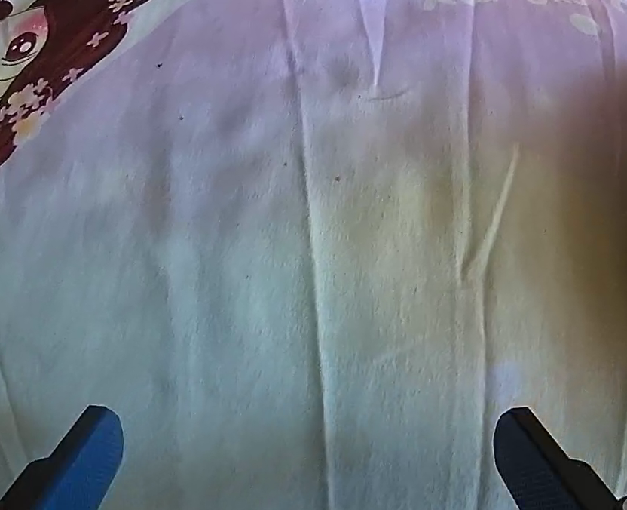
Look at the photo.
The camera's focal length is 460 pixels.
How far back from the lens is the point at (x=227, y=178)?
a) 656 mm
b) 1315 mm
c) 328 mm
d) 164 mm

d

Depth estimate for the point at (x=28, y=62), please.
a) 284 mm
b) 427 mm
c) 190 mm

c

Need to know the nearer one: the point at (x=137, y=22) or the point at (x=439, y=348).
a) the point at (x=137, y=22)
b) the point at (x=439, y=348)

b

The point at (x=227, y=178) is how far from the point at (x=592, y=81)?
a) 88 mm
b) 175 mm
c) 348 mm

b

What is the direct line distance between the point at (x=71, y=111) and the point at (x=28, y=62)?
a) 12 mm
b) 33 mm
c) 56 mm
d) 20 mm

c

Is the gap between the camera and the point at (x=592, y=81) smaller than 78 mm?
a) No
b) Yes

a

